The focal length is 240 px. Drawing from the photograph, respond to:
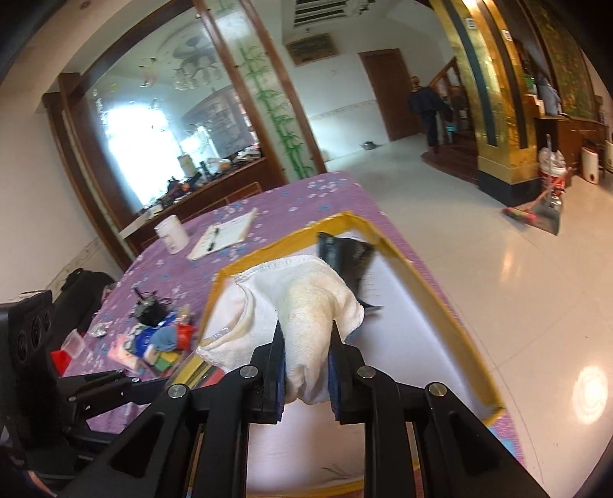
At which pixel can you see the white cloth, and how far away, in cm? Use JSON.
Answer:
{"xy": [307, 307], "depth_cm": 10.4}

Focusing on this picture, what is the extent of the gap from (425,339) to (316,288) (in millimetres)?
125

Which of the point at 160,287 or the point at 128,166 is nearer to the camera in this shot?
the point at 160,287

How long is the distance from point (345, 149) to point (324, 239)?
182.19 inches

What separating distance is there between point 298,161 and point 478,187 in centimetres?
173.0

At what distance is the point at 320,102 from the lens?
12.234 feet

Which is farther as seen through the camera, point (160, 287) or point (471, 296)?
point (471, 296)

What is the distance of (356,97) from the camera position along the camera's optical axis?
369.6 centimetres

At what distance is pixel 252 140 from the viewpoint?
1309 millimetres

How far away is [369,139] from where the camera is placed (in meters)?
4.145

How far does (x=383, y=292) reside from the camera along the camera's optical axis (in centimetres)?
24.2

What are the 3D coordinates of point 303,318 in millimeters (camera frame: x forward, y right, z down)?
(99, 0, 23)

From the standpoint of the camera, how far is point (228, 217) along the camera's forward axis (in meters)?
0.750

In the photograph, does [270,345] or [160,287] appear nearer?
[270,345]

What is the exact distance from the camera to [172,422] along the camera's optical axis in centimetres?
5.0

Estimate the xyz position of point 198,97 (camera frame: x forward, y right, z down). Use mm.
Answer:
(1206, -716, -1159)

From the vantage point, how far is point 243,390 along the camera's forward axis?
7.0 centimetres

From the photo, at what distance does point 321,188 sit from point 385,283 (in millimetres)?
458
